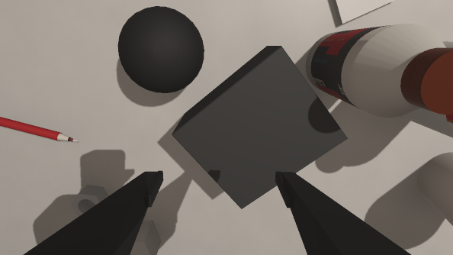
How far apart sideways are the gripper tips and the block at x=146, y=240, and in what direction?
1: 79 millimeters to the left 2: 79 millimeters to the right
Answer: 1: 79 millimeters to the left
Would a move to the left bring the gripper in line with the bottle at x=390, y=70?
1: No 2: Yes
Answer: 1: No
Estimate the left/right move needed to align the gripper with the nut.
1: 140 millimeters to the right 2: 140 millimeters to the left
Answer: 2: 140 millimeters to the left
